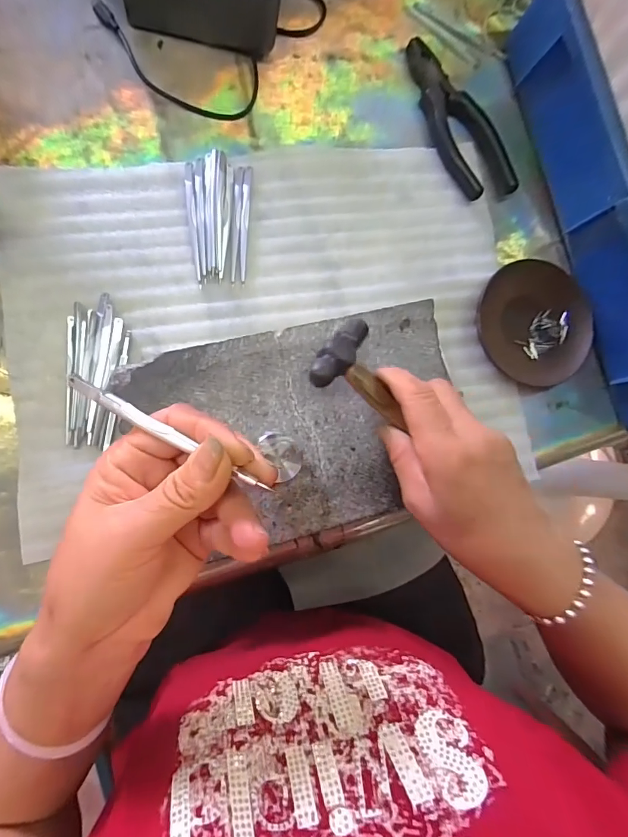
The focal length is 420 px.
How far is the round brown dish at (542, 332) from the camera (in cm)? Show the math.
Opposite edges: (535, 259), (535, 388)
Real size across the line of sight: about 12.0 cm
Size in the image = 388 - 259 = 129 px
Depth = focal length * real size / size in the image = 420 * 12.0 / 129 = 39.1 cm
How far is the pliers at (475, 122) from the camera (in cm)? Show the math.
Opposite edges: (419, 38), (499, 196)
Real size across the line of sight: about 16.7 cm
Size in the image = sqrt((499 - 419)^2 + (196 - 38)^2) = 177 px
Depth = focal length * real size / size in the image = 420 * 16.7 / 177 = 39.6 cm
